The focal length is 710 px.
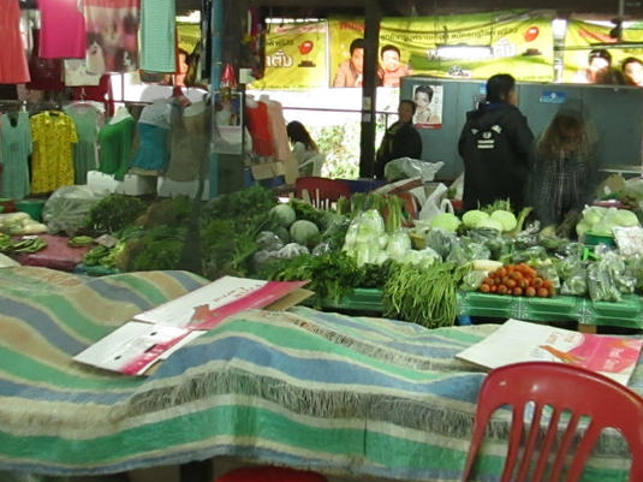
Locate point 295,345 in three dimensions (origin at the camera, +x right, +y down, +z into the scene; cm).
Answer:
(-8, 33, 234)

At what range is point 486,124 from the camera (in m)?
5.52

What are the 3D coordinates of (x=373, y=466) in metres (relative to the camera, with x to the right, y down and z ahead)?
(0.16, 0.67, 2.18)

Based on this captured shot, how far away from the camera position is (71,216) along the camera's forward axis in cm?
577

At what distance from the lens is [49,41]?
21.7 ft

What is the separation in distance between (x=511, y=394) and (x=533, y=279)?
1.89 m

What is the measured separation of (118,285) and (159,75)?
3.88 m

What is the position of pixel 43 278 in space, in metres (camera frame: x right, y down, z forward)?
(-1.25, 0.16, 3.44)

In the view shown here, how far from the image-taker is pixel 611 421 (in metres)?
1.94

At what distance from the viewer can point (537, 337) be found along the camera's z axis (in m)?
2.63

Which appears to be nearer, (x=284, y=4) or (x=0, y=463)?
(x=0, y=463)

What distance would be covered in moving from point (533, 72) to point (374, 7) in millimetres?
2472

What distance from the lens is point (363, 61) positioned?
1028cm

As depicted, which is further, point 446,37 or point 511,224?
point 446,37

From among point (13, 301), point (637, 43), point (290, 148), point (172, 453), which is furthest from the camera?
point (637, 43)

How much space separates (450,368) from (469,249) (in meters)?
2.01

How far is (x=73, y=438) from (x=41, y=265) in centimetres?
279

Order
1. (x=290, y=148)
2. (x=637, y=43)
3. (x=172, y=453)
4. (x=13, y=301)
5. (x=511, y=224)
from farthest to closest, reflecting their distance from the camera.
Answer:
(x=637, y=43) → (x=290, y=148) → (x=511, y=224) → (x=13, y=301) → (x=172, y=453)

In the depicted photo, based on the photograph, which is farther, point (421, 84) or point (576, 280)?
point (421, 84)

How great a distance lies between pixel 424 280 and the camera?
380 centimetres

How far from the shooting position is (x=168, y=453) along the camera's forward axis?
2246mm

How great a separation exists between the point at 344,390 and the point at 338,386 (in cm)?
2

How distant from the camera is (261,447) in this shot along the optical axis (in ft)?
7.30
